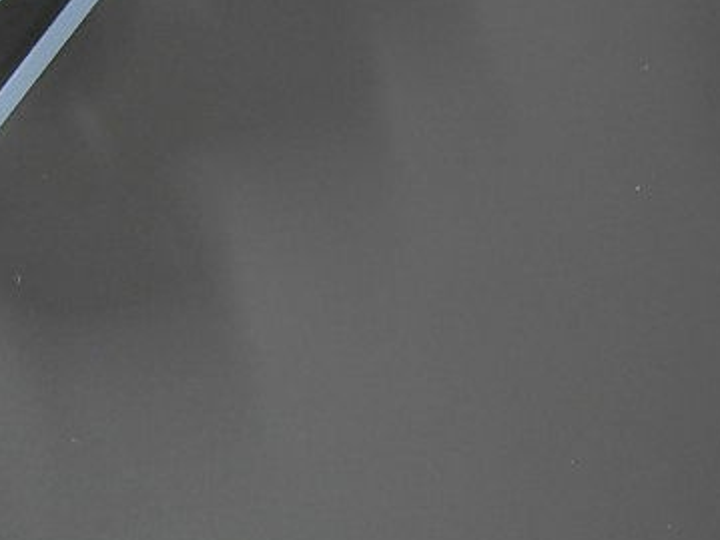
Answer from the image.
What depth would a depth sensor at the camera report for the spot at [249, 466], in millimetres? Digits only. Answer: 374
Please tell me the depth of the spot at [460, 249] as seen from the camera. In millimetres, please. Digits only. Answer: 367
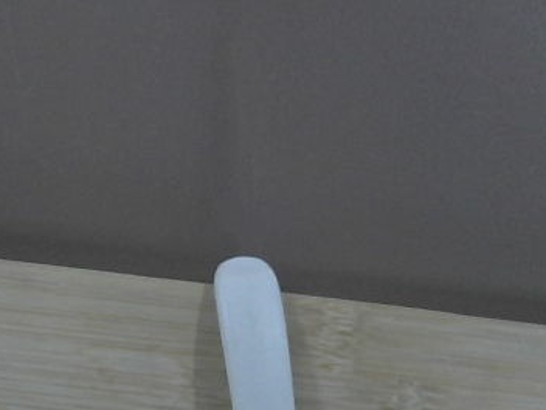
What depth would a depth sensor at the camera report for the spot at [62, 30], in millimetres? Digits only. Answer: 215
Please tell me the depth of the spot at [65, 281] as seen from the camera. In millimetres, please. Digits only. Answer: 192
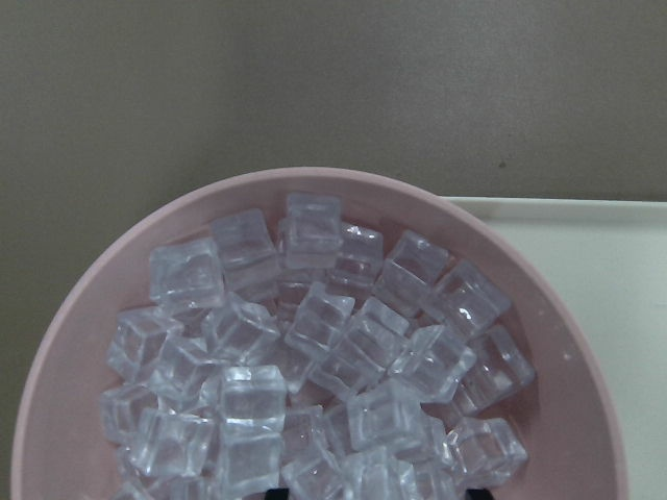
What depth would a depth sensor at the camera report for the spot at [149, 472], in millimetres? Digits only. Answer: 191
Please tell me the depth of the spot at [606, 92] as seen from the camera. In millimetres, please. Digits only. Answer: 254
